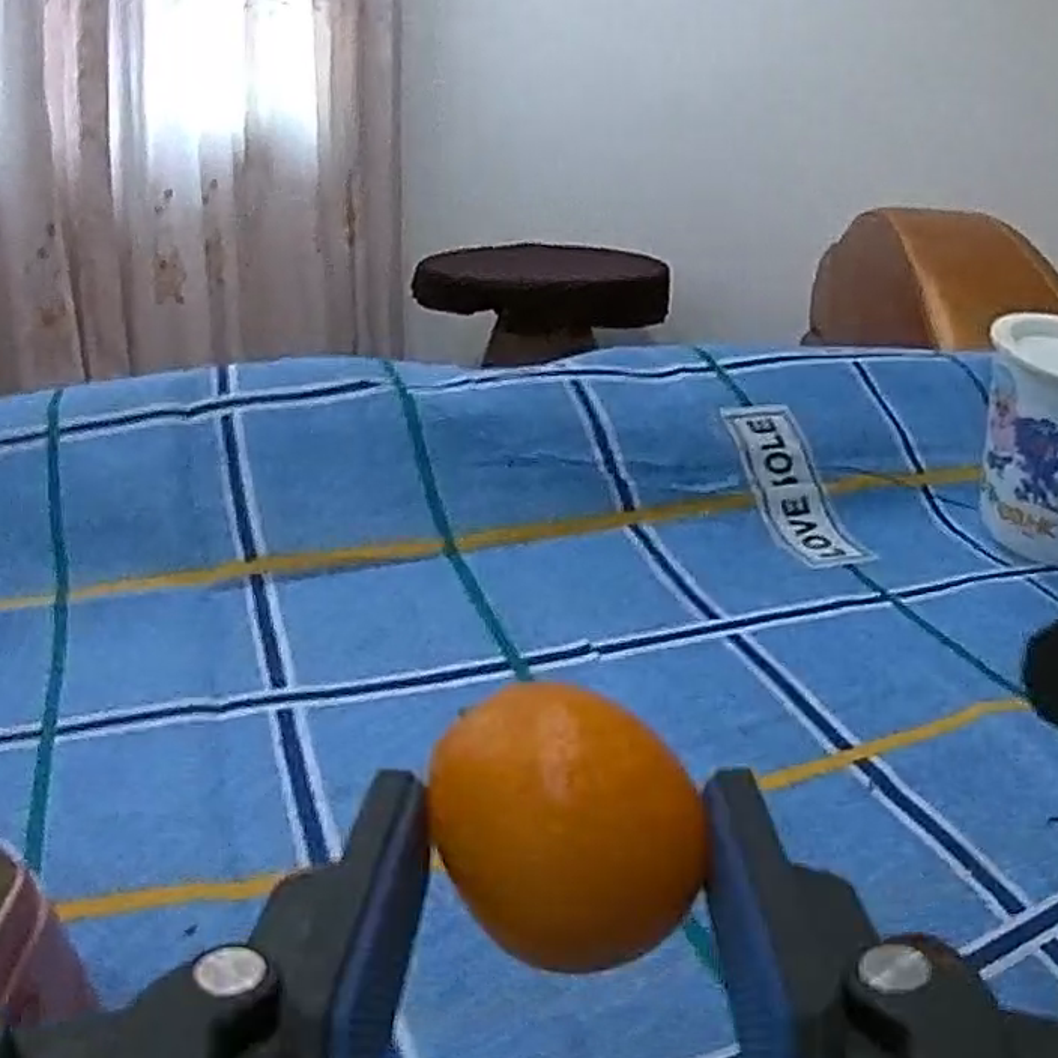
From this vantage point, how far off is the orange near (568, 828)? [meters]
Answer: 0.105 meters
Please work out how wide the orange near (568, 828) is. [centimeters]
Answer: 3.2 centimeters
